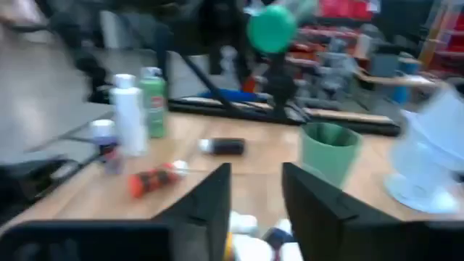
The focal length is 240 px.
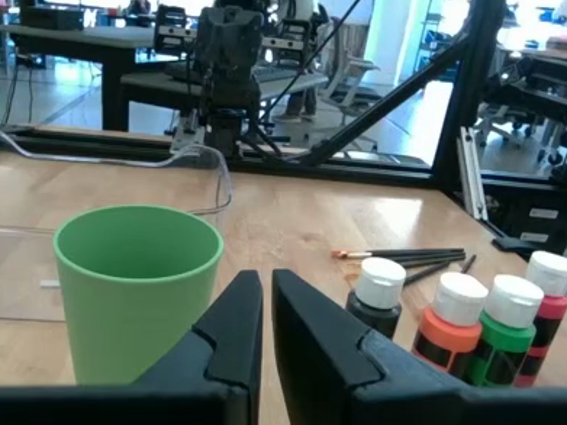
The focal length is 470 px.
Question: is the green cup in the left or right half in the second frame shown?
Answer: Left.

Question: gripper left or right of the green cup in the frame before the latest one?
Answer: Left.

